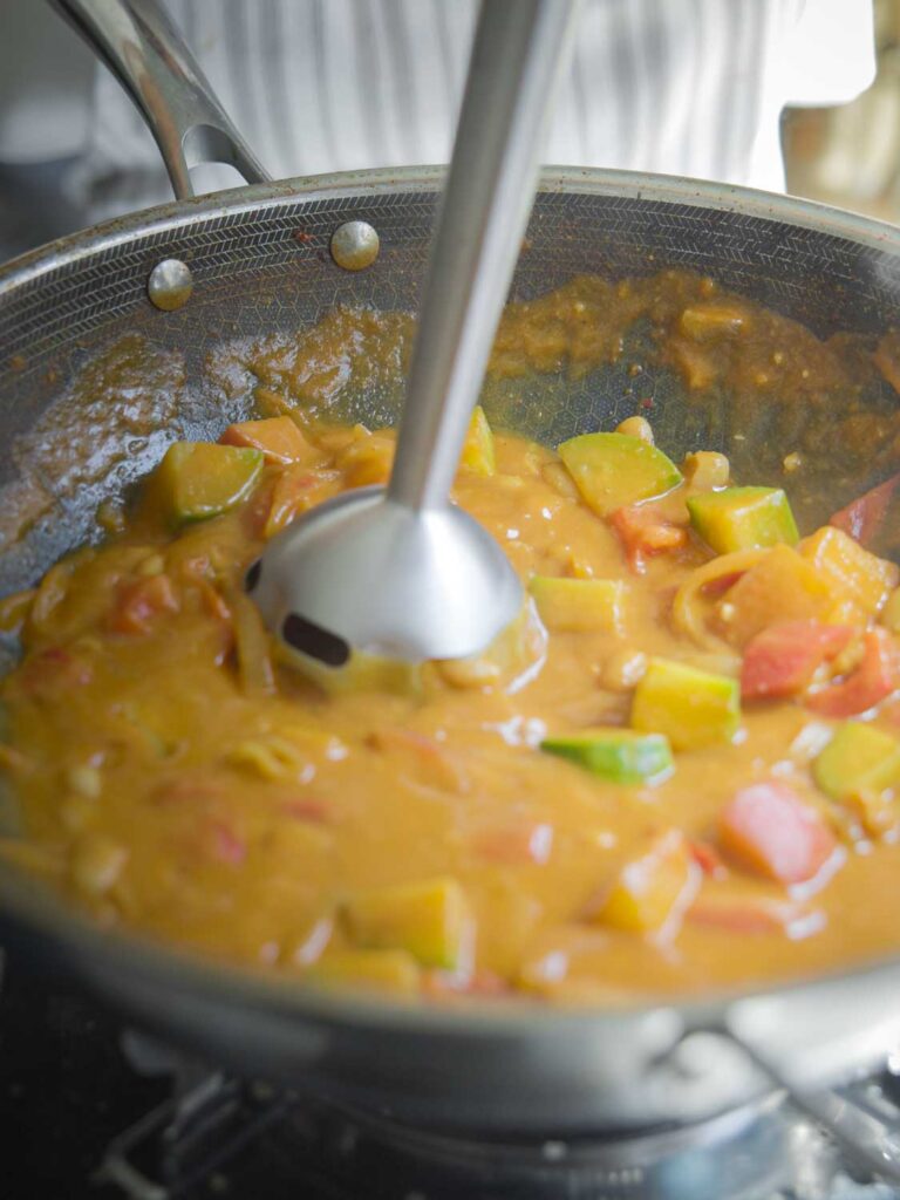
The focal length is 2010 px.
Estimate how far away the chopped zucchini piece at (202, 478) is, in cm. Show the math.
Opposite edges: (155, 474), (259, 474)
Real size ≈ 2.7 cm
Size in pixels = 259 − 155 = 104 px
Depth = focal length × real size / size in pixels = 2010 × 2.7 / 104 = 52.2 cm
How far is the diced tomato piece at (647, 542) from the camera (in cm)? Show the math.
Opposite edges: (616, 511), (645, 570)
Real size ≈ 1.7 cm
Size in pixels = √((645 − 616)² + (570 − 511)²) = 66 px
Depth = focal length × real size / size in pixels = 2010 × 1.7 / 66 = 51.8 cm
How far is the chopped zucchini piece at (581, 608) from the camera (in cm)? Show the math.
Opposite edges: (529, 593), (622, 595)
Real size ≈ 2.3 cm
Size in pixels = √((622 − 529)² + (595 − 593)²) = 93 px
Depth = focal length × real size / size in pixels = 2010 × 2.3 / 93 = 49.7 cm
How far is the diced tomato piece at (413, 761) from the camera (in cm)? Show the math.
Opposite edges: (376, 732), (462, 790)
Real size ≈ 2.3 cm
Size in pixels = √((462 − 376)² + (790 − 732)²) = 104 px
Depth = focal length × real size / size in pixels = 2010 × 2.3 / 104 = 44.5 cm
